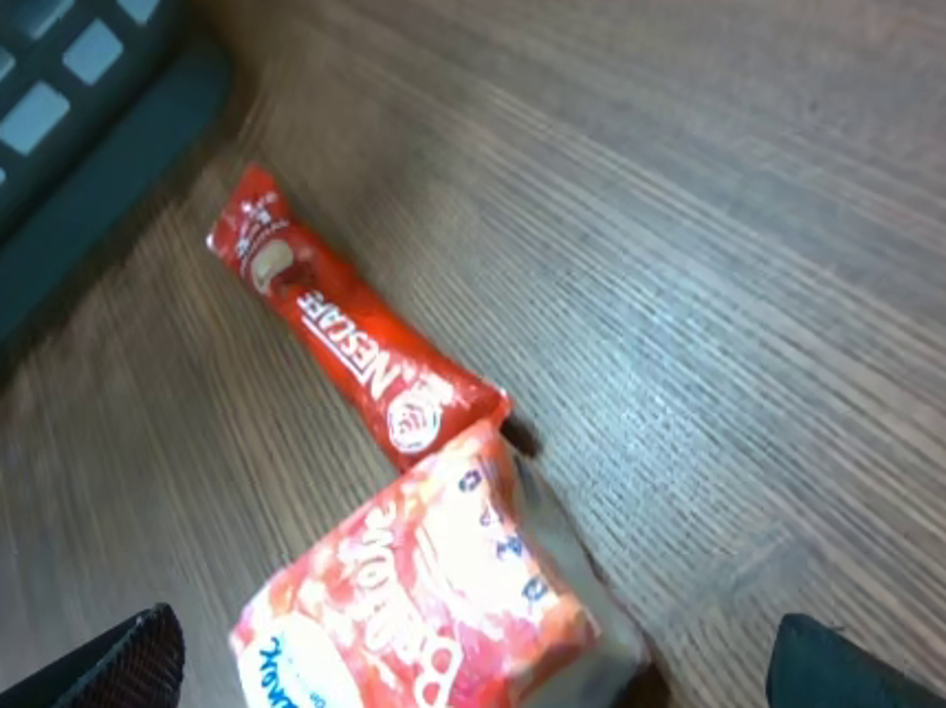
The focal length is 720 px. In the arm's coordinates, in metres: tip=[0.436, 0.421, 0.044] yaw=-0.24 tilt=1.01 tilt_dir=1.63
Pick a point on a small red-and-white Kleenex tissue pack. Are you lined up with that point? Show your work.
Small red-and-white Kleenex tissue pack: at (441, 649)
Spot straight below the gripper: (534, 667)
Error right in the image: about -0.016 m
Error up in the image: about 0.004 m
Image right, in the arm's axes = (cos(yaw), sin(yaw)) = (cos(-0.24), sin(-0.24)) = (0.971, -0.238)
Image up, in the arm's axes = (-sin(yaw), cos(yaw)) = (0.238, 0.971)
Move = error right * image right + error up * image up = -0.016 * (0.971, -0.238) + 0.004 * (0.238, 0.971) = (-0.015, 0.008) m
Goal = tip + move = (0.436, 0.421) + (-0.015, 0.008) = (0.421, 0.429) m
Length of the move = sqrt((-0.015)^2 + 0.008^2) = 0.017 m
Lined up (within 0.02 m)? 0.017 < 0.02, so yes
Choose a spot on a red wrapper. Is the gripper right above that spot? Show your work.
Red wrapper: at (416, 394)
Spot straight below the gripper: (534, 667)
Error right in the image: about -0.036 m
Error up in the image: about 0.065 m
Image right, in the arm's axes = (cos(yaw), sin(yaw)) = (cos(-0.24), sin(-0.24)) = (0.971, -0.238)
Image up, in the arm's axes = (-sin(yaw), cos(yaw)) = (0.238, 0.971)
Move = error right * image right + error up * image up = -0.036 * (0.971, -0.238) + 0.065 * (0.238, 0.971) = (-0.019, 0.072) m
Goal = tip + move = (0.436, 0.421) + (-0.019, 0.072) = (0.417, 0.493) m
Length of the move = sqrt((-0.019)^2 + 0.072^2) = 0.074 m
Lined up (within 0.02 m)? 0.074 >= 0.02, so no
